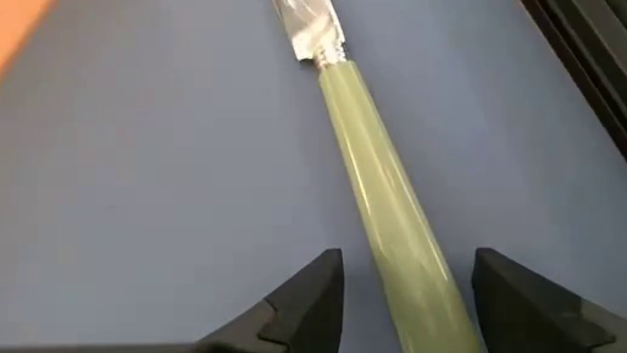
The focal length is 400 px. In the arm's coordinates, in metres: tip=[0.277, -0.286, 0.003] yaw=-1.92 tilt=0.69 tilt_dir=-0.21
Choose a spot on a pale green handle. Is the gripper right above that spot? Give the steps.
Pale green handle: at (394, 222)
Where the gripper would land: (405, 275)
Error right in the image ≈ -0.003 m
Error up in the image ≈ 0.014 m
Image right, in the arm's axes = (cos(yaw), sin(yaw)) = (cos(-1.92), sin(-1.92)) = (-0.342, -0.940)
Image up, in the arm's axes = (-sin(yaw), cos(yaw)) = (0.940, -0.342)
Move = error right * image right + error up * image up = -0.003 * (-0.342, -0.940) + 0.014 * (0.940, -0.342) = (0.014, -0.002) m
New position = tip + move = (0.277, -0.286) + (0.014, -0.002) = (0.291, -0.288) m
Distance to move = sqrt(0.014^2 + (-0.002)^2) = 0.014 m
Lined up (within 0.02 m)? 0.014 < 0.02, so yes
